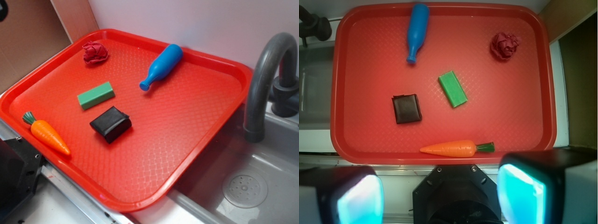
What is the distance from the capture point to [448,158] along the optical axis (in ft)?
0.833

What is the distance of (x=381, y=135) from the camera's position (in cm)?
26.9

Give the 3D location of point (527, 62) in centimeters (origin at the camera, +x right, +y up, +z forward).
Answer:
(16.9, 10.1, 29.2)

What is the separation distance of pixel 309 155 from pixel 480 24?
0.419 meters

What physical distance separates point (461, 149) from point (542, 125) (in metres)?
0.166

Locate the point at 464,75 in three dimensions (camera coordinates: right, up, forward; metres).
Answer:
(0.044, 0.071, 0.283)

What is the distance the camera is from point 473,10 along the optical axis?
287 millimetres

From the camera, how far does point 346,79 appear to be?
0.276 meters

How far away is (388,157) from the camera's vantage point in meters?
0.255

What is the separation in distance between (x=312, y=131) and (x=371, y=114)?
127 mm

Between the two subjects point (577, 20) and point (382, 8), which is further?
point (382, 8)

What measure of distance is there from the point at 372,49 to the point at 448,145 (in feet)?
0.730

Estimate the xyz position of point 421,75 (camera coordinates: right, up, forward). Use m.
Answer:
(-0.035, 0.070, 0.279)

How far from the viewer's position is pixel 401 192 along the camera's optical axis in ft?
0.882

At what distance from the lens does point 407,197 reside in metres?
0.267

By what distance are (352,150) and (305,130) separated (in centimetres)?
11.3

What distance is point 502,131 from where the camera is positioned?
0.278 m

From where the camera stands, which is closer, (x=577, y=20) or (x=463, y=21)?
(x=577, y=20)

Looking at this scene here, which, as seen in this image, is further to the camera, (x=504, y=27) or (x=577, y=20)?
(x=504, y=27)

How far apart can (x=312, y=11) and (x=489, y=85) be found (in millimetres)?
383

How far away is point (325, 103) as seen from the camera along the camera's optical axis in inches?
11.12
